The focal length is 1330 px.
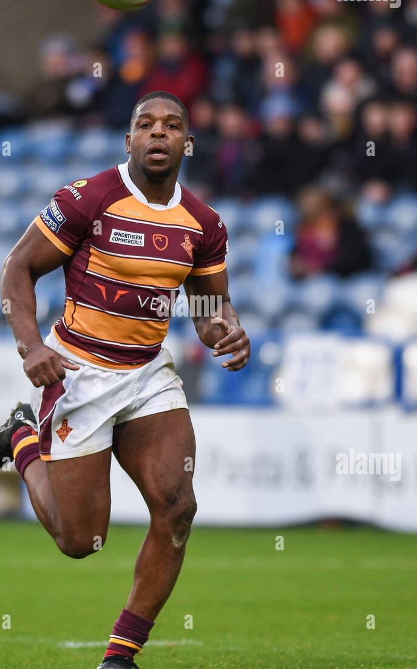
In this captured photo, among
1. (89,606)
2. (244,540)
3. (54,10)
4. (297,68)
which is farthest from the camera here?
(54,10)

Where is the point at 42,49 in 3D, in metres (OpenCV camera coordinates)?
(-2.34, -4.01, 18.69)

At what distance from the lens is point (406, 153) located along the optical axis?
14134 mm

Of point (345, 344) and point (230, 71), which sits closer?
point (345, 344)

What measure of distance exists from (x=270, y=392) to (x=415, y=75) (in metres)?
4.10

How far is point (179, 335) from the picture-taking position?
1378 centimetres

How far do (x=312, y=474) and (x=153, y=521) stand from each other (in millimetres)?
6052

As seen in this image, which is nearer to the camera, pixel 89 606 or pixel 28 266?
pixel 28 266

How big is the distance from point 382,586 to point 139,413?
3598mm

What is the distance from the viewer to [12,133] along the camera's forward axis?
17.1m

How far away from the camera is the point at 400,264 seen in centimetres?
1377

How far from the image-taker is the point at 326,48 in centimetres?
1495

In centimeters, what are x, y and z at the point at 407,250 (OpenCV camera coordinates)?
(206, -87, 1384)

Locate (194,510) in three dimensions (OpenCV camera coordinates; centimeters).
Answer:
(-6, 76, 576)

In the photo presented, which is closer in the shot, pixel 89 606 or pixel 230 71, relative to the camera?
pixel 89 606

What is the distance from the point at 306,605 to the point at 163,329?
9.42 ft

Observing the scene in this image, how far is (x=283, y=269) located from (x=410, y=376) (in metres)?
2.65

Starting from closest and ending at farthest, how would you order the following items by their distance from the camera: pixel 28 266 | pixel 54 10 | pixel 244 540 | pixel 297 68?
pixel 28 266
pixel 244 540
pixel 297 68
pixel 54 10

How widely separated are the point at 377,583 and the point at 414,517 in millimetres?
2496

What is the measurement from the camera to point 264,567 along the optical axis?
983 cm

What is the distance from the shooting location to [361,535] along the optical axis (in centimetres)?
1142

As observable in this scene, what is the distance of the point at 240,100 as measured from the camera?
15.8 meters

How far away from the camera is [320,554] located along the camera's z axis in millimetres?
10450
